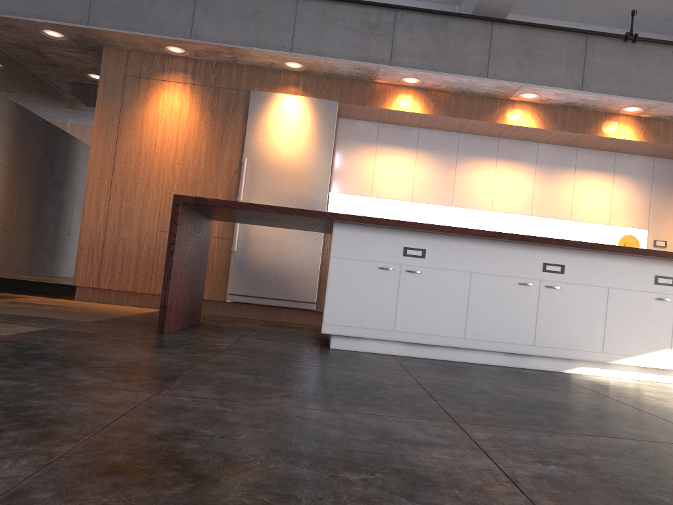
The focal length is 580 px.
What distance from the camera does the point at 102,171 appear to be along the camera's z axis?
20.2 ft

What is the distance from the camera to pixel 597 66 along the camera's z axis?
6.03 m

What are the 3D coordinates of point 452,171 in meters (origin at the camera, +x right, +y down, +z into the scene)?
(1.09, -1.11, 6.96)

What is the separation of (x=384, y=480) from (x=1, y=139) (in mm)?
6731

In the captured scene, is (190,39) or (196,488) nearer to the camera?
(196,488)

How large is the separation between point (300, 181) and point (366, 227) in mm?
2232

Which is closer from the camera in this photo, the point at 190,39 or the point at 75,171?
the point at 190,39

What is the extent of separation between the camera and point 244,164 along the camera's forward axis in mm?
6165

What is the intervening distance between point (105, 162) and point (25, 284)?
1532 mm

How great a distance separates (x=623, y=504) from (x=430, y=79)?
5.33 metres

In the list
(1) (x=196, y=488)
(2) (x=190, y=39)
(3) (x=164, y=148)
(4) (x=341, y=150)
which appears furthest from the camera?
(4) (x=341, y=150)

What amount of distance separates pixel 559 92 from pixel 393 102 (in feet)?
5.73

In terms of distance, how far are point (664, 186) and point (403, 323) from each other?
4.70m

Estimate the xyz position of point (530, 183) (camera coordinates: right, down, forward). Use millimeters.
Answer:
(2032, -980, 7009)

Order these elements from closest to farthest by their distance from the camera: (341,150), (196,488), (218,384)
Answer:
(196,488)
(218,384)
(341,150)

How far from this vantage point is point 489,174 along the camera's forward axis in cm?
698

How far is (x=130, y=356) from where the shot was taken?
288 cm

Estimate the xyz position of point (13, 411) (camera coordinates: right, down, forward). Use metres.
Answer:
(-1.00, 0.42, 1.67)

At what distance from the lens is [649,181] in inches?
280

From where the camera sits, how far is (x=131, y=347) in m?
3.18

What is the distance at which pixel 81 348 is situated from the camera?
2943 millimetres

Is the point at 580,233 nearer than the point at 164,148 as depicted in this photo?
No

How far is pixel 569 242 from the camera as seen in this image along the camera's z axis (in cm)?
416
